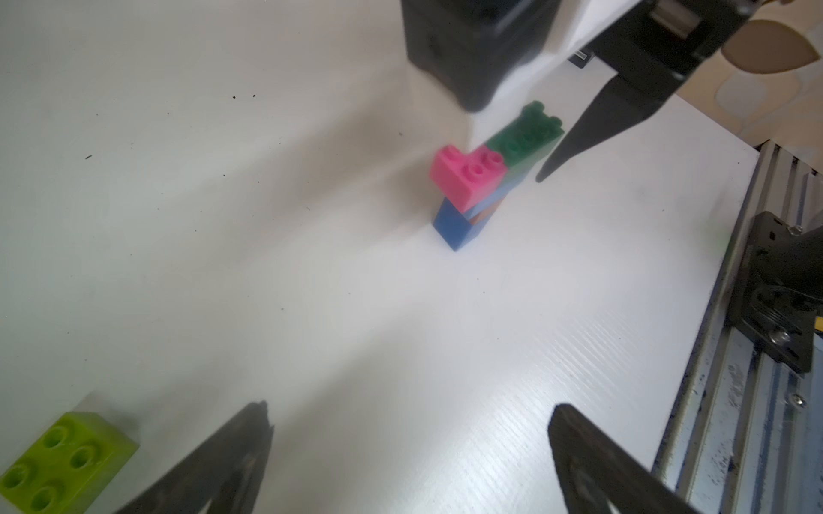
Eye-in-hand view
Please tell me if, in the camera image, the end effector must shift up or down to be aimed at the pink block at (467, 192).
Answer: up
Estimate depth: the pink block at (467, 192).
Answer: 6.4 inches
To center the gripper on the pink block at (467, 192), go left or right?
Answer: right
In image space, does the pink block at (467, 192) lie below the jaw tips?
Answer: no
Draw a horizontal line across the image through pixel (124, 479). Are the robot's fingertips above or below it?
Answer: above
